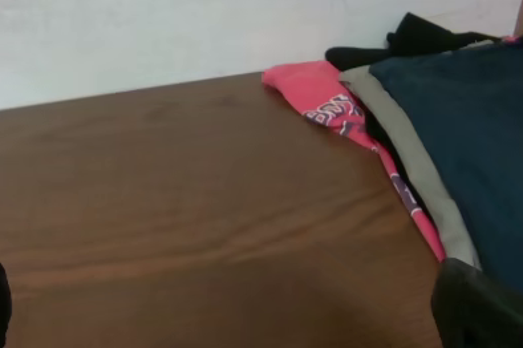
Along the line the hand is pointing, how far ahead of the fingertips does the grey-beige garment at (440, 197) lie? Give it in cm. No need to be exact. Approx. 20 cm
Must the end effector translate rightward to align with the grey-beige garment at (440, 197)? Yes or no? Yes
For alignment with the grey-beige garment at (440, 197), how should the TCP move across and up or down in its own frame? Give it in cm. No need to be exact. 16 cm to the right; 10 cm down
